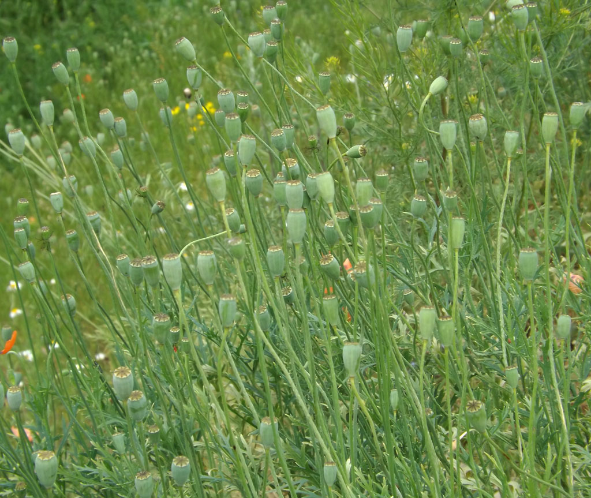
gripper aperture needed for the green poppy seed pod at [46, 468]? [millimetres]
11 millimetres.
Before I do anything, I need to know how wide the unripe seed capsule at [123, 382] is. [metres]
0.010 metres.
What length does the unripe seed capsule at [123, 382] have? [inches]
0.6 inches.
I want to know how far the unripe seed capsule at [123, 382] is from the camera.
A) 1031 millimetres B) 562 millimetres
B
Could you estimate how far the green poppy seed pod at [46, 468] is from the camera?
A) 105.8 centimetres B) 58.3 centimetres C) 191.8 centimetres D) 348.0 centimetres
B
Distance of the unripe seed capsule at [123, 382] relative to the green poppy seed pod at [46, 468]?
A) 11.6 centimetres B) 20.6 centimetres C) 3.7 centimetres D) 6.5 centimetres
D
